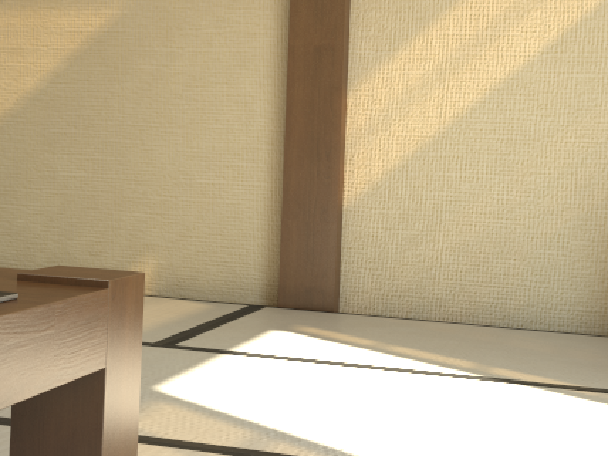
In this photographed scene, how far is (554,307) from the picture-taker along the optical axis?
13.6 feet

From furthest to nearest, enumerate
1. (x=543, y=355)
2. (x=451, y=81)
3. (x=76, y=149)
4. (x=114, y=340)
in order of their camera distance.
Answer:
(x=76, y=149) → (x=451, y=81) → (x=543, y=355) → (x=114, y=340)

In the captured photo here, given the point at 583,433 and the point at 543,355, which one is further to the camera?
the point at 543,355

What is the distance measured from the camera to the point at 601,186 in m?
4.08

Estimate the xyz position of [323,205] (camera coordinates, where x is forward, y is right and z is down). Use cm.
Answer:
(421, 6, -8)

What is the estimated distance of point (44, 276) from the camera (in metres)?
1.61

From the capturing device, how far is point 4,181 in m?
4.56

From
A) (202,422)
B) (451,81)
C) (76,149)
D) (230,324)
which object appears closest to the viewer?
(202,422)

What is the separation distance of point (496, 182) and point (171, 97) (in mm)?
1142

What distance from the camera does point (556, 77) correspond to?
410 centimetres

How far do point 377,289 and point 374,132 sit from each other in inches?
20.3

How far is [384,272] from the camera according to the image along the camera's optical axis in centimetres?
425

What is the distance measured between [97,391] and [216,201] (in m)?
2.79

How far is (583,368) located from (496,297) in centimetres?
82

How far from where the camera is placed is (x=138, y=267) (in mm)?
4452

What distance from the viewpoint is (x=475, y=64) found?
163 inches

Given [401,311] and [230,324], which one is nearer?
[230,324]

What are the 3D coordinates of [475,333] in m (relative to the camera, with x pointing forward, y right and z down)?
(3.91, 0.50, 0.31)

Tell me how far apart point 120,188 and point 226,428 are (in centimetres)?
218

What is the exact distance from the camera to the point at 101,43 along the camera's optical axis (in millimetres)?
4445

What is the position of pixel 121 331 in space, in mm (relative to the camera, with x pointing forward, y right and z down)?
(1640, -237, 135)

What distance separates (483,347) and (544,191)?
2.34 ft
